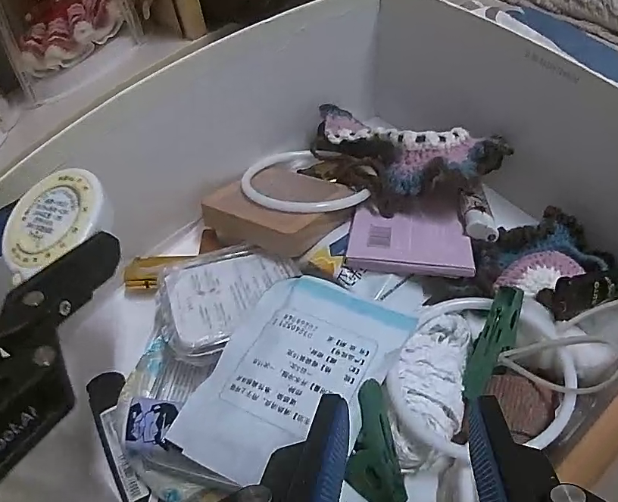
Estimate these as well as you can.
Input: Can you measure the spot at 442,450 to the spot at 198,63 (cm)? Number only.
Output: 21.7
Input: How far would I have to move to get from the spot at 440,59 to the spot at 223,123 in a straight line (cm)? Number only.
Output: 13.7
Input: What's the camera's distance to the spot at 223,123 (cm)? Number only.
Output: 26.6
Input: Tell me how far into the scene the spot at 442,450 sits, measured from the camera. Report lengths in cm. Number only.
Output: 16.2
